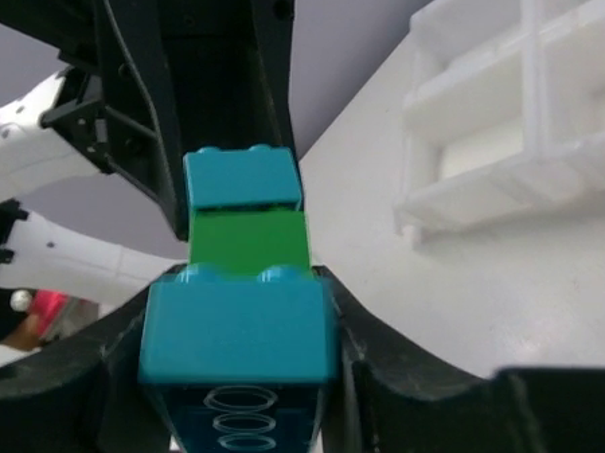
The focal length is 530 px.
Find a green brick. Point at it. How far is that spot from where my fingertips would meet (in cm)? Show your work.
Where the fingertips would meet: at (249, 274), depth ≈ 14.9 cm
Green brick: at (248, 243), depth ≈ 13.7 cm
Forward = object depth - fingertip depth = 13.7 - 14.9 = -1.2 cm
Right of the fingertips ≈ 0.0 cm
Down from the fingertips ≈ -0.9 cm
Distance = √(forward² + right² + down²) = √((-1.2)² + 0.0² + (-0.9)²) = 1.5 cm
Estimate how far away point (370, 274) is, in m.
0.585
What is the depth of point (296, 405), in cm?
9.7
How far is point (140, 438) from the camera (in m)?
0.095
